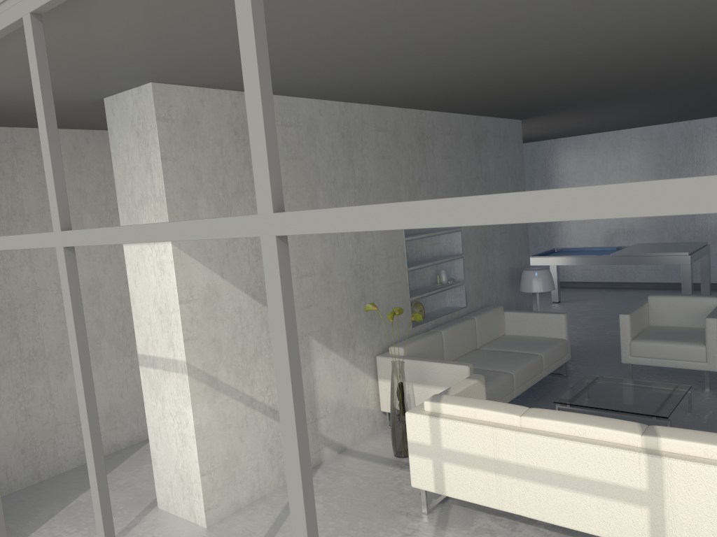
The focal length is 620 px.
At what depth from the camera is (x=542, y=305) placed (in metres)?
9.21

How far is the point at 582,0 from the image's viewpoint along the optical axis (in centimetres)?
251

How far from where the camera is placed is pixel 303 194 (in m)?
4.18

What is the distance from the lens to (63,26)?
7.38 ft

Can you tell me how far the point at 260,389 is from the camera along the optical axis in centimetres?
387

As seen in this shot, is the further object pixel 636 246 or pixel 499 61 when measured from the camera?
pixel 636 246

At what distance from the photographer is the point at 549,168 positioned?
10.4 metres

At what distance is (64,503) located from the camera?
4.04 m

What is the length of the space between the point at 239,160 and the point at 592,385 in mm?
3170

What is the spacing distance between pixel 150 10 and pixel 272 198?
1.24 meters

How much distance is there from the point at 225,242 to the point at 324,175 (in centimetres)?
100

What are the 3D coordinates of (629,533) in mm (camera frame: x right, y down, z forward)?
(1201, 1173, 2749)

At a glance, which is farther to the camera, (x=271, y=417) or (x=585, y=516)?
(x=271, y=417)

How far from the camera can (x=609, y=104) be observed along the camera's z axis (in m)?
6.14

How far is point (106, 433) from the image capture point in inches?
190

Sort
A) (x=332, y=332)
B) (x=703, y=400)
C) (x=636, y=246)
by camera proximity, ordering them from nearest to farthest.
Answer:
1. (x=332, y=332)
2. (x=703, y=400)
3. (x=636, y=246)

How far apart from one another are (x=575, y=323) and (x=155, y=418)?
5.70 m

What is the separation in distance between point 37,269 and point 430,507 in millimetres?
3146

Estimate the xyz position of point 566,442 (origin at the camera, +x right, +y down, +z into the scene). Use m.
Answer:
(0.96, 0.81, 2.88)

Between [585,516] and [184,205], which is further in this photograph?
[184,205]

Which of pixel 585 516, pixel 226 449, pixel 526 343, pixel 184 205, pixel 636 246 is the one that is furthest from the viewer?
pixel 636 246

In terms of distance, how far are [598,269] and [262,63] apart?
9723 mm

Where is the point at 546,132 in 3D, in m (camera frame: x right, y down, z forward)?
(2.66, -1.93, 8.80)
